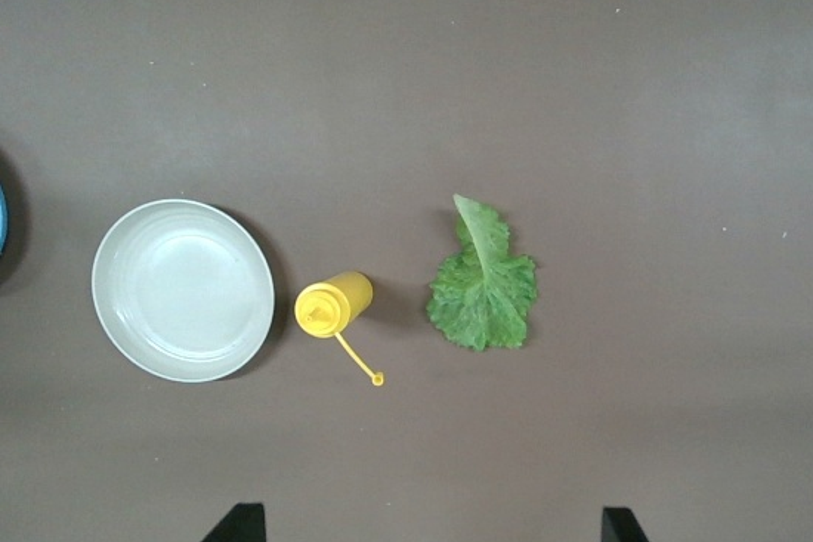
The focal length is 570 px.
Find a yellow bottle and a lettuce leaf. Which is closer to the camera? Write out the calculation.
Yellow bottle: at (333, 306), depth ≈ 48.3 cm
Lettuce leaf: at (484, 284), depth ≈ 60.2 cm
Depths: 48.3 < 60.2
Closer to the camera: yellow bottle
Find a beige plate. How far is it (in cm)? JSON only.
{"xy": [184, 291], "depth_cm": 63.0}
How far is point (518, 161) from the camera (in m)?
0.60
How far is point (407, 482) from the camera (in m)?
0.67
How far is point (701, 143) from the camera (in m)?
0.59
